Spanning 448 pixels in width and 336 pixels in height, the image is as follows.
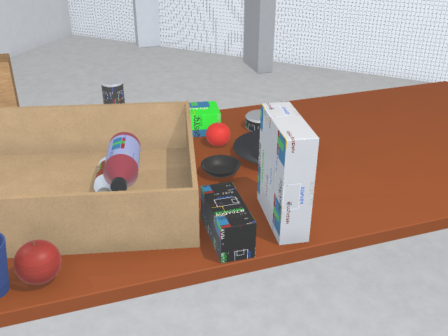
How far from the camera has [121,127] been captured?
1.236 metres

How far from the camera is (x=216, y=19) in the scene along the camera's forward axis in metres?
4.032

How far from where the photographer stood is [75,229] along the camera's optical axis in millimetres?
897

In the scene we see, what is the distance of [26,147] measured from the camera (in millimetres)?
1237

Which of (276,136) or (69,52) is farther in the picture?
(69,52)

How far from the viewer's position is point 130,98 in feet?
10.879

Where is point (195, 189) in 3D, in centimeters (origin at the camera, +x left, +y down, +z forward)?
(4.8, 3.6, 88.4)

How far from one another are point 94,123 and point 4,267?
48.8 cm

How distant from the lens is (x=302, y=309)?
170.6 cm

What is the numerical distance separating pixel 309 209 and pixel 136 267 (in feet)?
1.027

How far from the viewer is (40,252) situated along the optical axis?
0.825 metres

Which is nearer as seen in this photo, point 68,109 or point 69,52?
point 68,109

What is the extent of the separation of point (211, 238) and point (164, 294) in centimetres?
88.6

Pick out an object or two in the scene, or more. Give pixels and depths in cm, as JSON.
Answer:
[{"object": "box", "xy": [228, 222], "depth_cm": 88.1}, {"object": "bowl", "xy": [220, 165], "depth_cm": 119.6}]

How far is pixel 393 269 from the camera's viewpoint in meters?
1.878

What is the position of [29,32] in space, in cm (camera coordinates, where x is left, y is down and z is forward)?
(154.4, -107.7, 417.8)

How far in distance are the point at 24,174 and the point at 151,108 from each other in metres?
0.319
